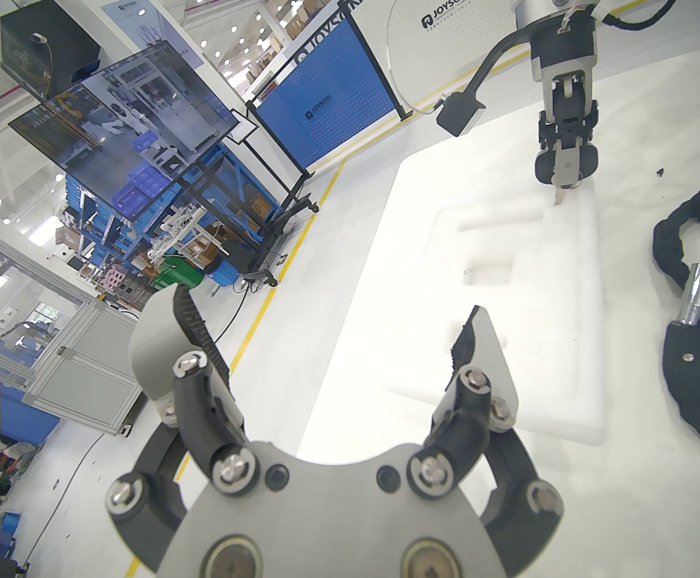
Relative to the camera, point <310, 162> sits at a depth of 3.60 metres.
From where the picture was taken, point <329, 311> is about 1.56 metres away.
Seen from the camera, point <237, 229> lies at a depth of 2.41 metres.
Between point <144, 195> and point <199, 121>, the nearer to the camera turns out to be point <144, 195>.
